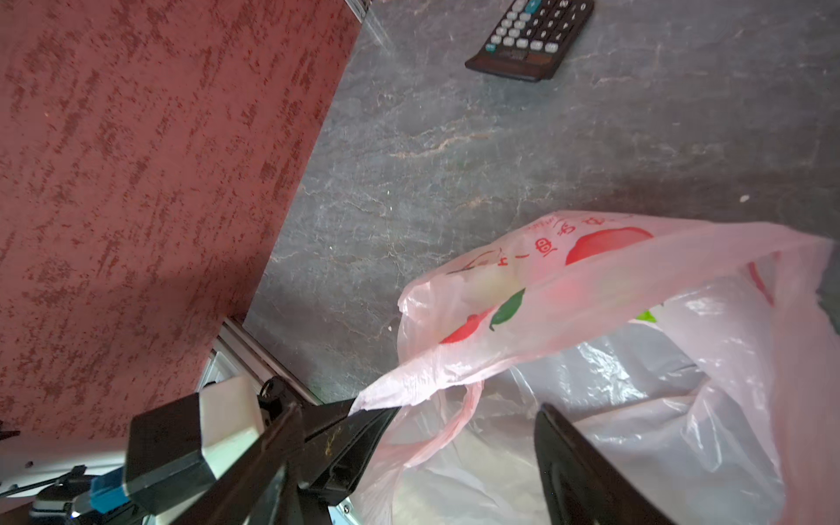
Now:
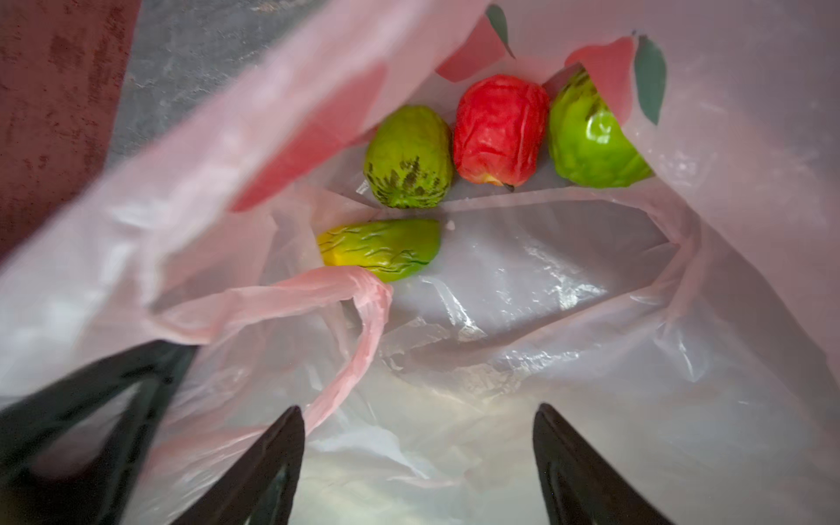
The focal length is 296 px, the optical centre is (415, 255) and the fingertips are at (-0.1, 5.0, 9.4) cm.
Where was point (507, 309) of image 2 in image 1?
[568, 398]
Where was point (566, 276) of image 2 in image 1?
[616, 379]
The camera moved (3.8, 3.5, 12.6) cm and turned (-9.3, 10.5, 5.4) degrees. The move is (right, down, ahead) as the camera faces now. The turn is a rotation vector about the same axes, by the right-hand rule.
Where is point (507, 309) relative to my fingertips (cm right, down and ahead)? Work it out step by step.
Same point in image 1: (568, 398)
Lens distortion: small, but non-square pixels can throw off triangulation
Estimated depth ~ 24.2 cm
Right of the camera ~ 7.6 cm
Down from the camera ~ 4.1 cm
From the fingertips = (right, down, depth) - fingertips = (7.6, 4.1, 24.2) - (-0.1, 5.0, 9.4) = (7.7, -0.9, 14.8) cm
Between the fingers? no
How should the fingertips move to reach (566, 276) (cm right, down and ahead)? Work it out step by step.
Same point in image 1: (616, 379)
Lens distortion: small, but non-square pixels can throw off triangulation
Estimated depth ~ 22.9 cm
Right of the camera = (x - centre x) * depth / focal length = (566 - 415) * 22.9 / 296 = 11.7 cm
Down from the camera = (y - centre y) * depth / focal length = (276 - 255) * 22.9 / 296 = 1.6 cm
From the fingertips = (right, down, depth) - fingertips = (11.7, 1.6, 22.9) - (-0.1, 5.0, 9.4) = (11.8, -3.4, 13.5) cm
Between the fingers? no
